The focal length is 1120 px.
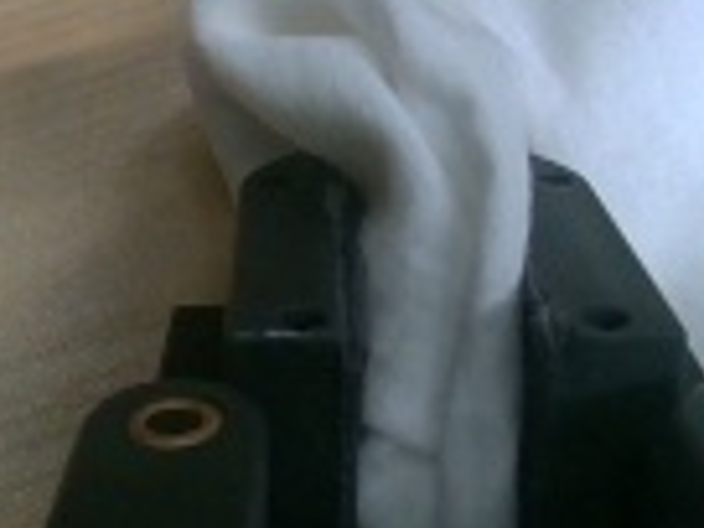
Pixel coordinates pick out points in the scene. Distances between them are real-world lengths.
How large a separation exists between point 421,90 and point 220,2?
0.021 m

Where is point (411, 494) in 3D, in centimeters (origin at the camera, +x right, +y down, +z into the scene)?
(0.4, 1.7, 8.6)

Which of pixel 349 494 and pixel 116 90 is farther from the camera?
pixel 116 90

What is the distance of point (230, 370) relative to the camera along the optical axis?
78 millimetres

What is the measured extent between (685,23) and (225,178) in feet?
0.170

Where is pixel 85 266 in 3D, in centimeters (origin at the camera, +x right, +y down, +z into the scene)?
(-2.6, 0.0, 10.7)

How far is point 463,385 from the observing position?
0.087 m

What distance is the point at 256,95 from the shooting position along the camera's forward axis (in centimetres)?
9.4

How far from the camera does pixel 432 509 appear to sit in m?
0.086

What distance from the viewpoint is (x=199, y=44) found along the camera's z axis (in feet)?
0.331

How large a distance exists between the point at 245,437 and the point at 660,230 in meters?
0.054

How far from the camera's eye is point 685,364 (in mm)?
80

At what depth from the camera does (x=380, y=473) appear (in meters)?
0.085

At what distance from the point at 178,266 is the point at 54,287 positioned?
0.040ft

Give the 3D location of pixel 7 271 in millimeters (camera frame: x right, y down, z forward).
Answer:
(-33, 1, 105)

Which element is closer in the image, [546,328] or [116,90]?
[546,328]

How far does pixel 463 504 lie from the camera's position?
86 millimetres

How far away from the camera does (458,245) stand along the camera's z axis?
90mm
